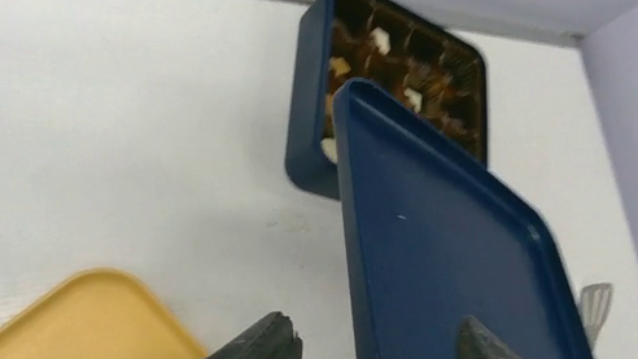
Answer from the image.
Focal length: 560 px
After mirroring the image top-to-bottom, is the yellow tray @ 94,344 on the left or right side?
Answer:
left
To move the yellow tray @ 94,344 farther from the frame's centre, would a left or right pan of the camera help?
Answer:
right
